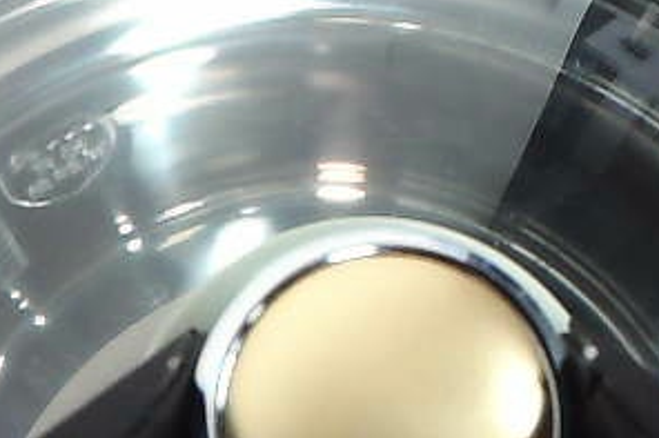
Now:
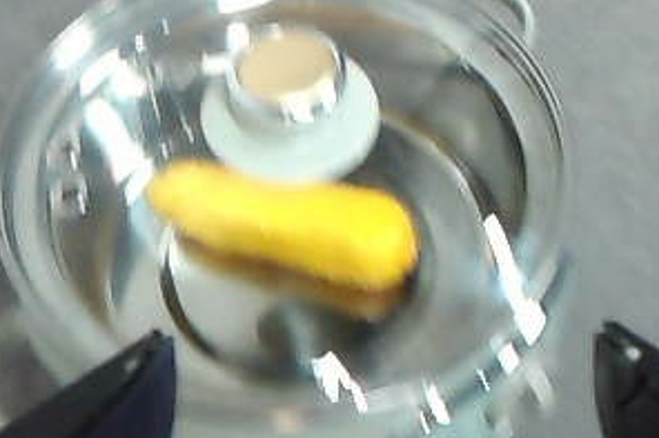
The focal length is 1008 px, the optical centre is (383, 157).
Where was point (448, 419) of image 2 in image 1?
out of view
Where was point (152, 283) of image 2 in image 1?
out of view
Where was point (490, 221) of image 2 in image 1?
out of view
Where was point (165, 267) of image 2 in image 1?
out of view
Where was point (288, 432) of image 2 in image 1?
out of view
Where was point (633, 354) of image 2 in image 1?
on the gripper
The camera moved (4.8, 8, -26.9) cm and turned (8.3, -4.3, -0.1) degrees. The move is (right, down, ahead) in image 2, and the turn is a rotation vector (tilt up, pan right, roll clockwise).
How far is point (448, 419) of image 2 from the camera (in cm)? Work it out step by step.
Same point in image 1: out of view, so can't triangulate
Depth ≈ 39.6 cm
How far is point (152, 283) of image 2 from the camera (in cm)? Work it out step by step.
Same point in image 1: out of view, so can't triangulate
Depth ≈ 49.6 cm
